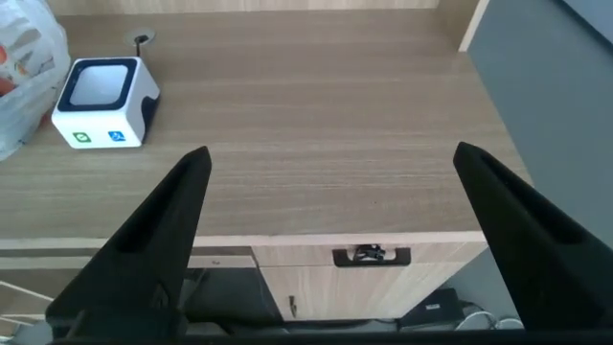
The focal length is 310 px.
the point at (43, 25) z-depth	48.1 centimetres
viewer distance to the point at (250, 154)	42.7 centimetres
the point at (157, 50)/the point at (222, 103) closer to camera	the point at (222, 103)
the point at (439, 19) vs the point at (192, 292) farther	the point at (192, 292)
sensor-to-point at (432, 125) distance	46.8 centimetres
